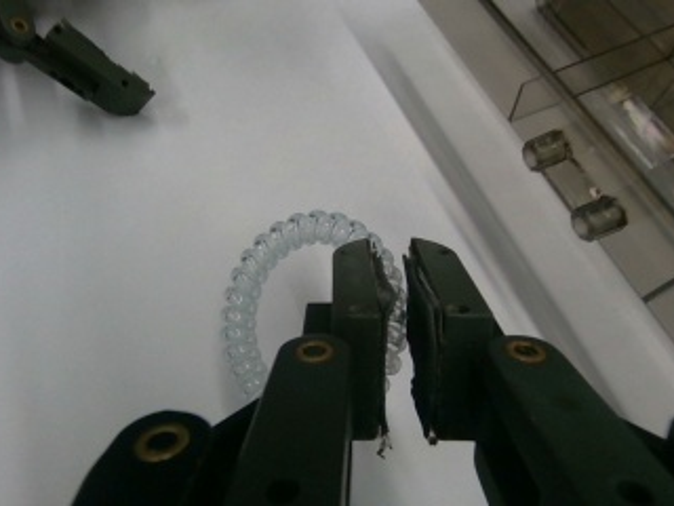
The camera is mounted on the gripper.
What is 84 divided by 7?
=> It's 12
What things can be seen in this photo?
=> A clear coiled ring, dark gripper jaws, another dark robot part, a white surface, and some clear plastic pieces off to the side.
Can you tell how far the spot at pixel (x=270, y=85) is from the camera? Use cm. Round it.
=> Around 21cm.
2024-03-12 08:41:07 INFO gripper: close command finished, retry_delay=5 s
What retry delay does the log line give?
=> The log line gives a retry delay of 5 s.
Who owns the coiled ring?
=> I can't tell who owns it from the photo.
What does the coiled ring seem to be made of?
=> Clear plastic
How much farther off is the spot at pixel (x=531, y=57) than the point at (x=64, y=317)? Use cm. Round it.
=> Something like 5cm.
